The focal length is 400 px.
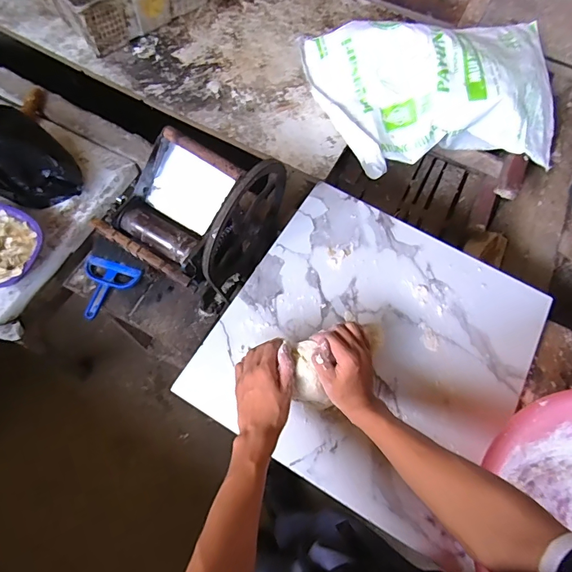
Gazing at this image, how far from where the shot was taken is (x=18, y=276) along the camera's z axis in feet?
2.953

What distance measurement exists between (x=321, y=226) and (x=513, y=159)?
65.3 centimetres

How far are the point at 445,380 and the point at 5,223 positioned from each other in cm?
102.1

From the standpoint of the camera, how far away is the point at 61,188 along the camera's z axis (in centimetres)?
102.3

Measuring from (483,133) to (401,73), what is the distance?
0.278 m

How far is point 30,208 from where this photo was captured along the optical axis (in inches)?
40.65

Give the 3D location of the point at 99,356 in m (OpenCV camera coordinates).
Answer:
(-0.667, 0.251, 1.447)

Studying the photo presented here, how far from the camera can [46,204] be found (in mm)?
1043

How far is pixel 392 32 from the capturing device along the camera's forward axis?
1.073 metres

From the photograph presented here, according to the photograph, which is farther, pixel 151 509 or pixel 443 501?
pixel 151 509

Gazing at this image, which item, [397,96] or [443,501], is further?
[397,96]

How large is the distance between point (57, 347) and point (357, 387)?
1.184 metres

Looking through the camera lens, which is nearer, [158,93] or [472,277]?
[472,277]

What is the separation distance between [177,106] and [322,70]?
1.409 feet

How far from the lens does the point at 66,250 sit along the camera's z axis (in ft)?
3.400

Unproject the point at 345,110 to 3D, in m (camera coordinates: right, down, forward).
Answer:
(0.160, -0.473, 1.091)

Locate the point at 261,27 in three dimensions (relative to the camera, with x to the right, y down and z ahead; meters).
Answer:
(-0.081, -0.861, 1.346)

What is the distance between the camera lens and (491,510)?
0.379 meters

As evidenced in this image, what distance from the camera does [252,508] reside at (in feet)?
1.424

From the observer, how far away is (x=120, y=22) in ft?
3.942

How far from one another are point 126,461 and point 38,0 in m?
1.595

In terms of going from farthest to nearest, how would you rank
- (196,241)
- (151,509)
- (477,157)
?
(151,509) → (477,157) → (196,241)

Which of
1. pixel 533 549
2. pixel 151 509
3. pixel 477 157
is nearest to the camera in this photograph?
pixel 533 549
